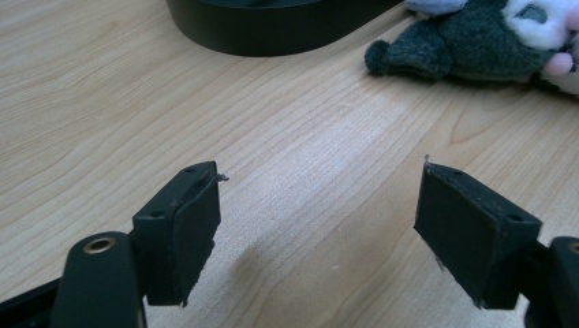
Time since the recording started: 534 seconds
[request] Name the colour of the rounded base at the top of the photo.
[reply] The rounded base is black.
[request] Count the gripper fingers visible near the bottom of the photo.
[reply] There are two gripper fingers visible.
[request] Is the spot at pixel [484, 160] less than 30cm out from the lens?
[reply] yes
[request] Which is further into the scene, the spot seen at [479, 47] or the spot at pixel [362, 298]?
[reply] the spot seen at [479, 47]
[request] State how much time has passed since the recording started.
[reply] 534 seconds have passed since the recording started.
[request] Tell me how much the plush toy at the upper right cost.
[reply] I can't tell from the photo how much the plush toy cost.
